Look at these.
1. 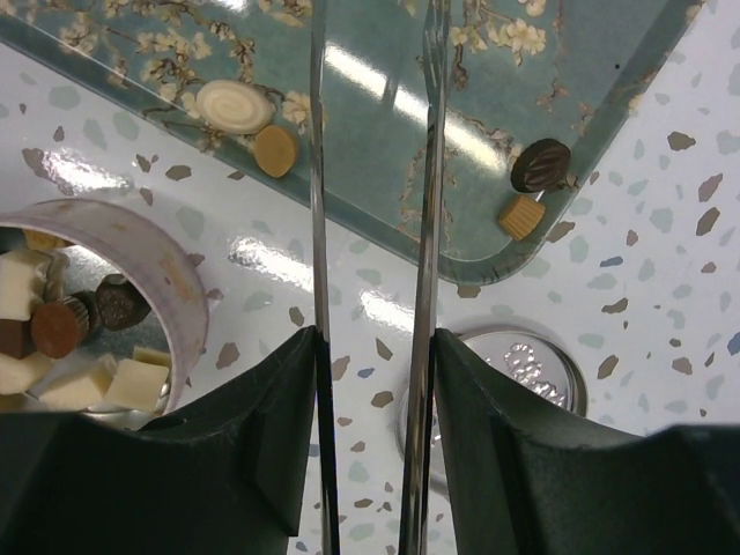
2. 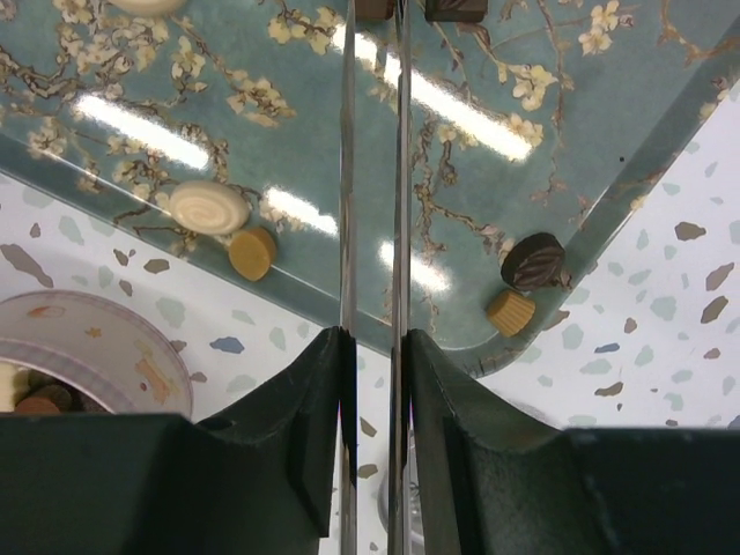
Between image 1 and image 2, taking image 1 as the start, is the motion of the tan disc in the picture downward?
yes
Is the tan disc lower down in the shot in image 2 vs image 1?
yes
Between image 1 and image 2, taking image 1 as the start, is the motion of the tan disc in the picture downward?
yes
